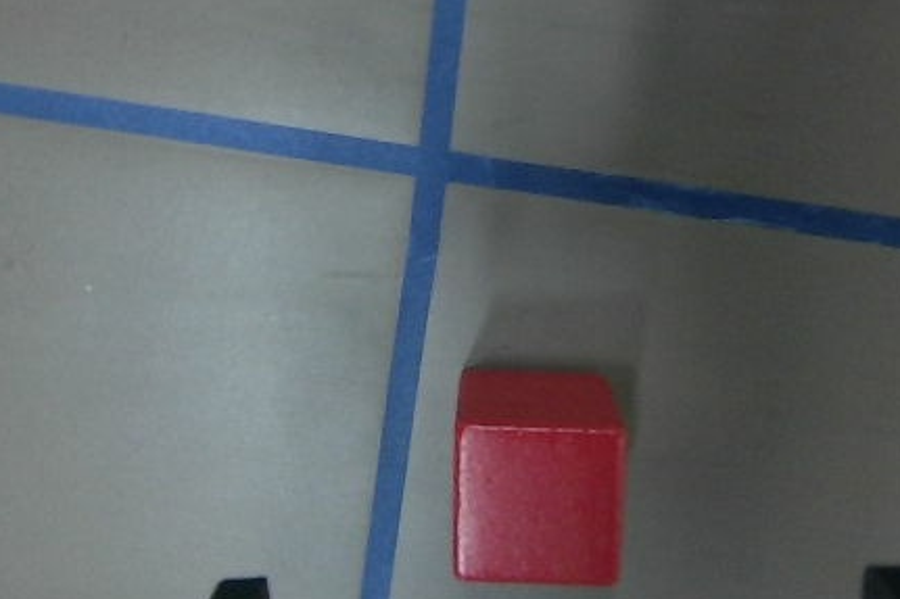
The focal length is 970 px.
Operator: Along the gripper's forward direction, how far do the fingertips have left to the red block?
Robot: ~103 mm
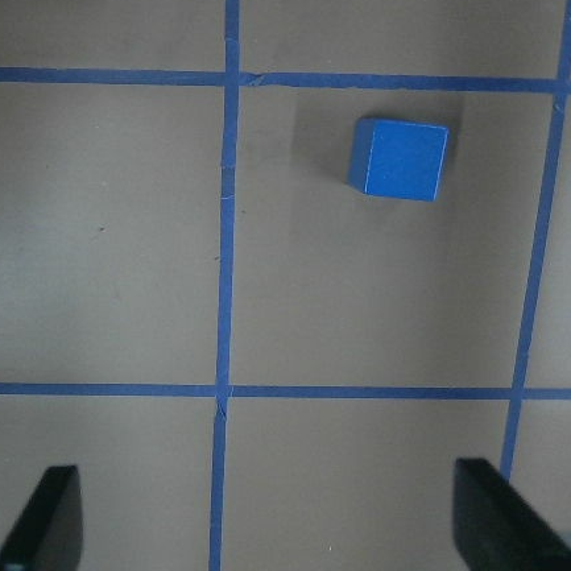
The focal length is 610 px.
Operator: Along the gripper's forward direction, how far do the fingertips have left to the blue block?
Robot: ~253 mm
